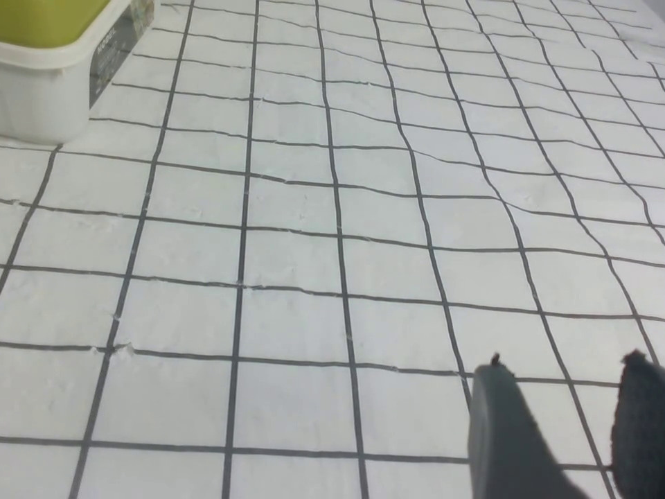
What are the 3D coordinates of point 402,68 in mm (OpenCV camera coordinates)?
(61, -157, 549)

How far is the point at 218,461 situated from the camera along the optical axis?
0.250m

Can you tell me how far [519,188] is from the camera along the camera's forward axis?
0.430m

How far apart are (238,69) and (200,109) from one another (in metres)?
0.071

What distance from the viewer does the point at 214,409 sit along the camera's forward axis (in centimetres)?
26.7

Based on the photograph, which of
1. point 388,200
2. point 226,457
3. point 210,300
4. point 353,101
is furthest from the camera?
point 353,101

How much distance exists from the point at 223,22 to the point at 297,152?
0.692ft

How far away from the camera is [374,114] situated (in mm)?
478

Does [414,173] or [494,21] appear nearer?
[414,173]

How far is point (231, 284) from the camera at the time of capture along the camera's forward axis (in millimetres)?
323

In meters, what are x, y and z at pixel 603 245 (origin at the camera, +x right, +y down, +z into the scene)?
(0.168, -0.002, 0.394)

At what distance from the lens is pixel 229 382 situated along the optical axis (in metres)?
0.278

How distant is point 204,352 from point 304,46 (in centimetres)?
34.8

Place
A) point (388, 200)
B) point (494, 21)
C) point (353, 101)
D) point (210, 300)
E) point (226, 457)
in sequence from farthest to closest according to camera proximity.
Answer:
point (494, 21) → point (353, 101) → point (388, 200) → point (210, 300) → point (226, 457)

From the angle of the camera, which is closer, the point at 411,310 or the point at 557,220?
the point at 411,310

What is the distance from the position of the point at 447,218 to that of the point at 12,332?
0.248m

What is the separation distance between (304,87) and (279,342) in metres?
0.261

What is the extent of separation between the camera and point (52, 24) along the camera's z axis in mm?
324

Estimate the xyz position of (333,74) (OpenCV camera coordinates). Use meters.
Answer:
(0.001, -0.144, 0.520)

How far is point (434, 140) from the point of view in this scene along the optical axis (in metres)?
0.464

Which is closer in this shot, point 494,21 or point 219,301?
point 219,301

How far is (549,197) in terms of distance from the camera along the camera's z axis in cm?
42.8

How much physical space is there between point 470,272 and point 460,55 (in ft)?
0.998
